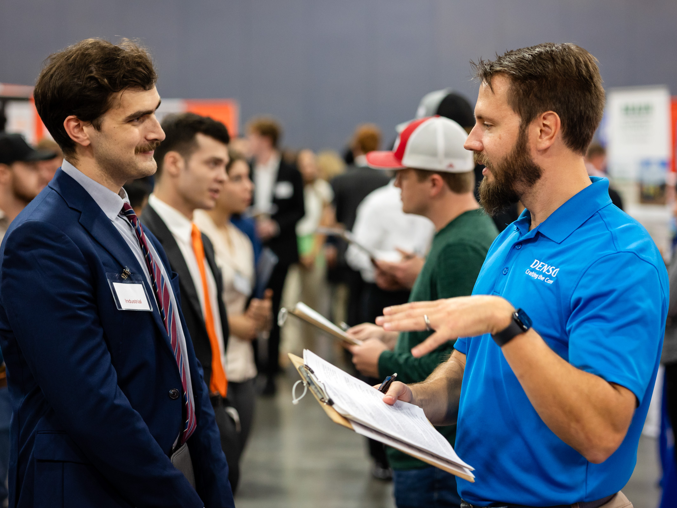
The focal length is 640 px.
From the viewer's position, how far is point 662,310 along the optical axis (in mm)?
1162

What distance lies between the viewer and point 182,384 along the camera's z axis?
1480 millimetres

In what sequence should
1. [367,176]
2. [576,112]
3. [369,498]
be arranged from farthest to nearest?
[367,176]
[369,498]
[576,112]

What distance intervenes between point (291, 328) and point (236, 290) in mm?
4359

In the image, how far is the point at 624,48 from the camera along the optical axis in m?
10.7

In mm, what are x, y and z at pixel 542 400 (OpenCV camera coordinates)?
(348, 250, 1090)

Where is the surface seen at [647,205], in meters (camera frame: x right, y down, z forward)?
(2.64, -0.41, 5.47)

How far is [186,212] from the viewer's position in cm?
250

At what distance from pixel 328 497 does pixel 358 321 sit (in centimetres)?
220

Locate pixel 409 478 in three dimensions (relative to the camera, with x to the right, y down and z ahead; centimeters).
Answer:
(23, 71, 203)

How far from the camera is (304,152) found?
8.59 metres

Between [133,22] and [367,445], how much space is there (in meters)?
8.18

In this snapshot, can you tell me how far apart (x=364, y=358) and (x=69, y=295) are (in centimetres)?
102

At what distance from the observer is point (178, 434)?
1.48m

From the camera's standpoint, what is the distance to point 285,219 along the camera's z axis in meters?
6.33

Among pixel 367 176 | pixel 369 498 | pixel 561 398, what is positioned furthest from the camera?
pixel 367 176

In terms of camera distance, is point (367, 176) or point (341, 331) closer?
point (341, 331)

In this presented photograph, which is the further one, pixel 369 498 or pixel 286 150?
pixel 286 150

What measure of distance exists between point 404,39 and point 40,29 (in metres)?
5.68

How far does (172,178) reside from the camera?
8.23 feet

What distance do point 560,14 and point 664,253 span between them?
25.5ft

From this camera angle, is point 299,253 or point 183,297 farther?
point 299,253

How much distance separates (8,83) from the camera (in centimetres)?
971
